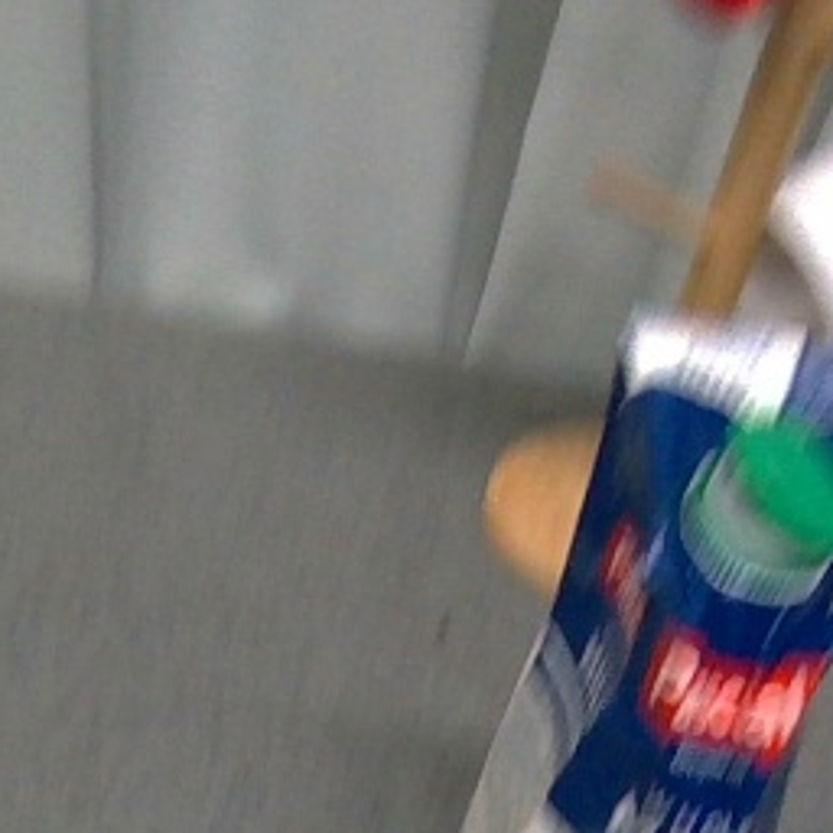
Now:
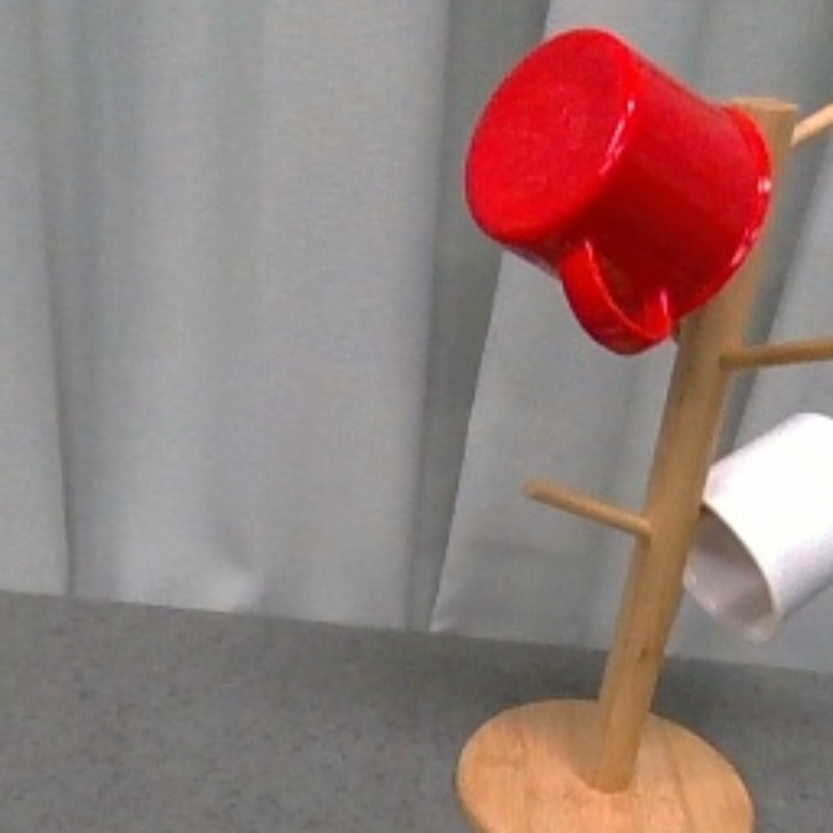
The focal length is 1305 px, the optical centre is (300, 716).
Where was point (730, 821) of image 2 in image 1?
hidden
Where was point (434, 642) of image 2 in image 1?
[470, 362]
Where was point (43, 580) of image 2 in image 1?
[67, 275]
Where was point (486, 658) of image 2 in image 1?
[521, 384]
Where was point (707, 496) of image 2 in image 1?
[776, 209]
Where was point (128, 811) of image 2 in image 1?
[151, 508]
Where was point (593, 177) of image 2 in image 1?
out of view
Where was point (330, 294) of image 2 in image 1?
out of view
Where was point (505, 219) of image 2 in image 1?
out of view
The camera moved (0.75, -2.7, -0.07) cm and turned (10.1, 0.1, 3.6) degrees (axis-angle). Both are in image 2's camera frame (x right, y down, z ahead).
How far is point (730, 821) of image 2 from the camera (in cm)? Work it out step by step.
In image 1: hidden, so can't triangulate
Estimated depth ≈ 56.2 cm
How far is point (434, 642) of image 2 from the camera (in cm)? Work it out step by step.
In image 1: (470, 362)
Lens distortion: small
Without the rotation = (470, 362) rotated by (-10.1, -0.1, -3.6) degrees = (448, 591)
Disparity in y = 591 - 642 = -51 px
Pixels from centre = 591 - 716 = -125 px
Depth = (focal length · move down - pixels from centre · move ahead) / disparity = (1305 · (-2.7) - (-125) · (-0.07)) / (-51) = (-3523.5 - 8.75) / (-51) = -3532.25 / (-51) = 69.3 cm
